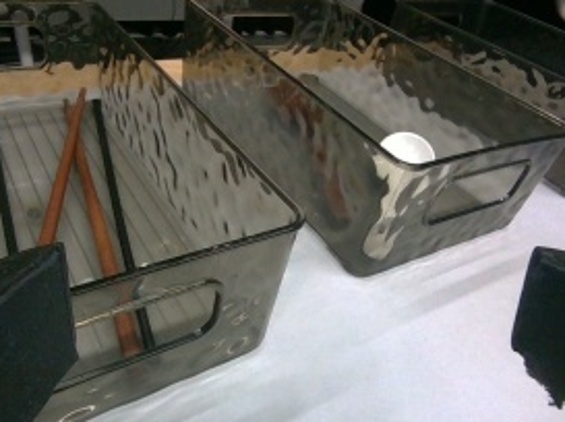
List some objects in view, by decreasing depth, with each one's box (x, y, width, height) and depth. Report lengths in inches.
1. brown wooden chopstick: [37, 87, 48, 159], 9.0 in
2. brown wooden chopstick: [64, 99, 79, 259], 7.8 in

